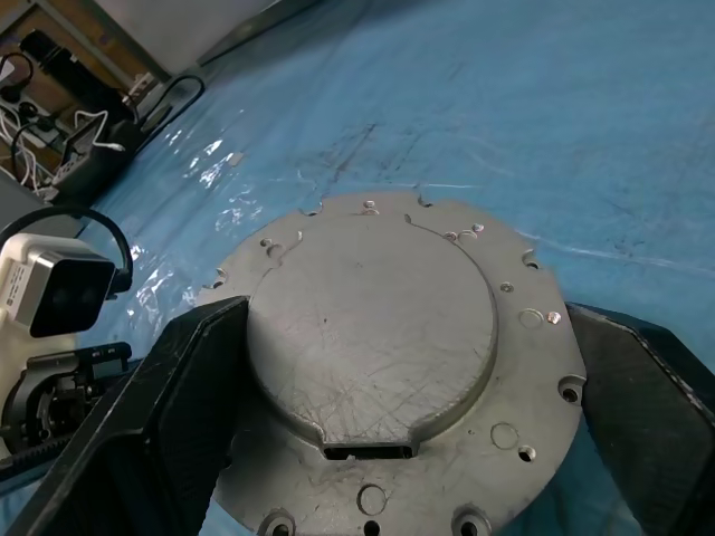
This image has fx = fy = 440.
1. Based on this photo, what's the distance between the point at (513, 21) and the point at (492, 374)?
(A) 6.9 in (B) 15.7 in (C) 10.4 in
(C) 10.4 in
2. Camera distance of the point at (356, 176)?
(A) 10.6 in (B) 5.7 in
(A) 10.6 in
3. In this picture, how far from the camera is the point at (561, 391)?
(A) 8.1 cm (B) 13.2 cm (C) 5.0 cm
(A) 8.1 cm
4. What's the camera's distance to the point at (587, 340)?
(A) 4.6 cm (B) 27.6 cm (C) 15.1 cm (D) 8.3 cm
(D) 8.3 cm
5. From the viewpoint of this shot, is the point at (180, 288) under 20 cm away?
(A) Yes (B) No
(B) No
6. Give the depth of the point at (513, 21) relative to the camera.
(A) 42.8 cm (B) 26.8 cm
(B) 26.8 cm
